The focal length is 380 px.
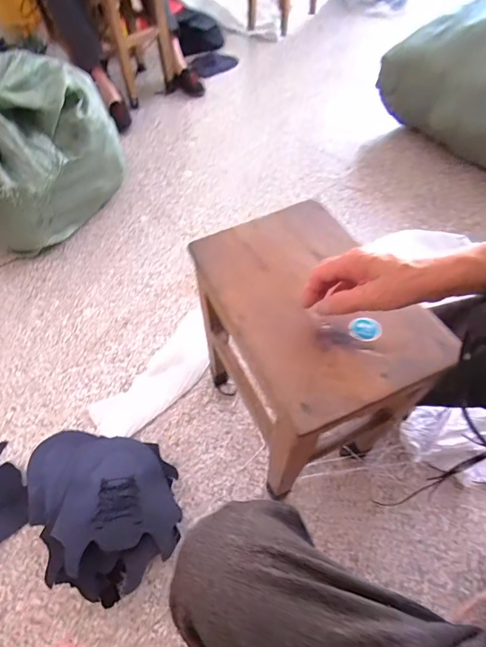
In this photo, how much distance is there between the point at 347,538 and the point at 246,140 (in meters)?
1.335

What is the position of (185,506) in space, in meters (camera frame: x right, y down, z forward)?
(-0.116, 0.365, 0.741)

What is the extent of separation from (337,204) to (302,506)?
90.8 cm

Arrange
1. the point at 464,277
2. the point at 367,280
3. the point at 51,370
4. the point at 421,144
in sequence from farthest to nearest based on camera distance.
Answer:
the point at 421,144 > the point at 51,370 > the point at 367,280 > the point at 464,277

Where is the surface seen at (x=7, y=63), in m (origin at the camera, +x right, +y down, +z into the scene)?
(-0.659, -0.724, 1.039)

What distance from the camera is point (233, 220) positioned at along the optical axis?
1.236 meters

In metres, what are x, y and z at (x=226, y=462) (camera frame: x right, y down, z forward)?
(-0.037, 0.291, 0.794)

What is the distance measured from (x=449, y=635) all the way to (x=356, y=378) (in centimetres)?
24.0

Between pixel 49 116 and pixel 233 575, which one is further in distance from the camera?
pixel 49 116

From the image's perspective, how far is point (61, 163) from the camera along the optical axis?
1007 millimetres

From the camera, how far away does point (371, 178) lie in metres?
1.307

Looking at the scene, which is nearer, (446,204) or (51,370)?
(51,370)

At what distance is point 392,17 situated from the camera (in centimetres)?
222.0

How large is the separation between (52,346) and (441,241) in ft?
3.508

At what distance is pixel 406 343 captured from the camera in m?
0.481

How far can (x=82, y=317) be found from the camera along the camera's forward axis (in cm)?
100.8

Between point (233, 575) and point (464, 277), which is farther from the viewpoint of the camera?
point (464, 277)

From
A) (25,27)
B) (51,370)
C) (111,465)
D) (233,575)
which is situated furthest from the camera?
(25,27)

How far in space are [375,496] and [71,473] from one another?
0.582m

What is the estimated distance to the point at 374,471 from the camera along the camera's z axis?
0.776 meters

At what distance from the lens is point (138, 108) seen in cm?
161.4

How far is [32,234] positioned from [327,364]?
0.979 metres

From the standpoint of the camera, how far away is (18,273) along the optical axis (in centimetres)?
110.4
